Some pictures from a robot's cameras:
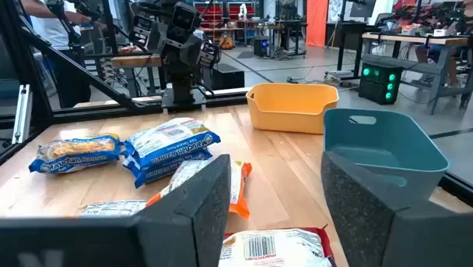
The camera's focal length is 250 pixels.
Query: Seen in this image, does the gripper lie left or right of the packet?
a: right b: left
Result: a
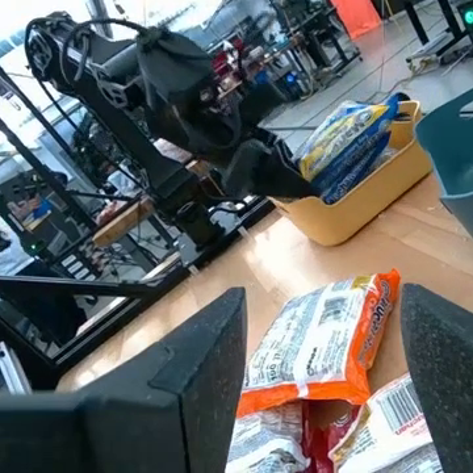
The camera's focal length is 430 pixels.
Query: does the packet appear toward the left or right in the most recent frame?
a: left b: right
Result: b
